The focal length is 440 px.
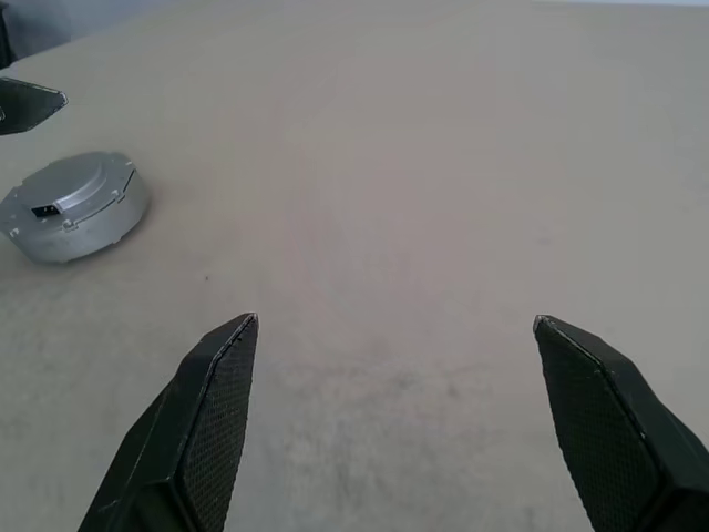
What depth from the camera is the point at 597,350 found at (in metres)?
0.082

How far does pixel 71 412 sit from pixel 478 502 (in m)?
0.194

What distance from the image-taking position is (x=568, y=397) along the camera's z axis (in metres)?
0.087

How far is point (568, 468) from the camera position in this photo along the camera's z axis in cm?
8.6

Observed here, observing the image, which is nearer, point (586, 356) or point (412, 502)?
point (586, 356)

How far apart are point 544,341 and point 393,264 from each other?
162mm

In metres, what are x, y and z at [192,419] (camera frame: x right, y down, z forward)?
(-0.025, 0.025, 0.069)

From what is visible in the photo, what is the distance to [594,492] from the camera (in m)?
0.077

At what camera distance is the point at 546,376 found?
99 millimetres

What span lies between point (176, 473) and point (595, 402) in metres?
0.070

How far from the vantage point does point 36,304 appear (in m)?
0.273

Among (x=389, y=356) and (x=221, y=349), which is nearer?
(x=221, y=349)

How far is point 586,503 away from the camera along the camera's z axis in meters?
0.079

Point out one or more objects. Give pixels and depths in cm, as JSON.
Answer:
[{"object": "flat silver lid", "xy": [69, 191], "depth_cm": 27.1}, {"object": "round silver motor housing", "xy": [78, 227], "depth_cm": 26.8}]

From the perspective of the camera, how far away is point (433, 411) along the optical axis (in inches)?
7.36

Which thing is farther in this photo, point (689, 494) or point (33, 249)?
point (33, 249)

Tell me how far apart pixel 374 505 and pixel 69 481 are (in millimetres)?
136

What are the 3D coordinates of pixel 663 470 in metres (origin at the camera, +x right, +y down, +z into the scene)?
(0.044, 0.029, 0.061)
